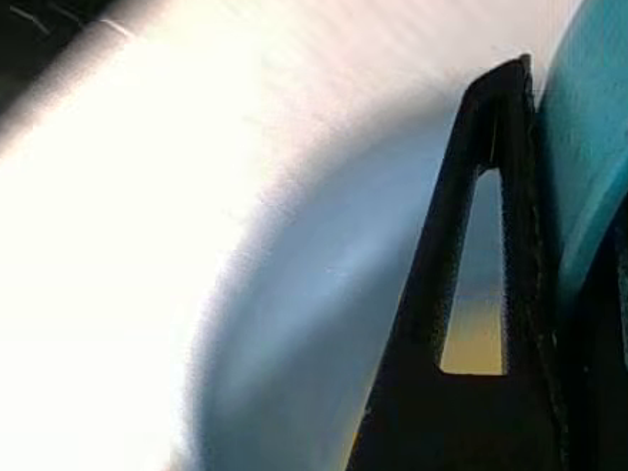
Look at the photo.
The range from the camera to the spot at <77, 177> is 0.305 metres.
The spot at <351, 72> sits 0.288 metres from the camera.
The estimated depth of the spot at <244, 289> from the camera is 0.312 metres.
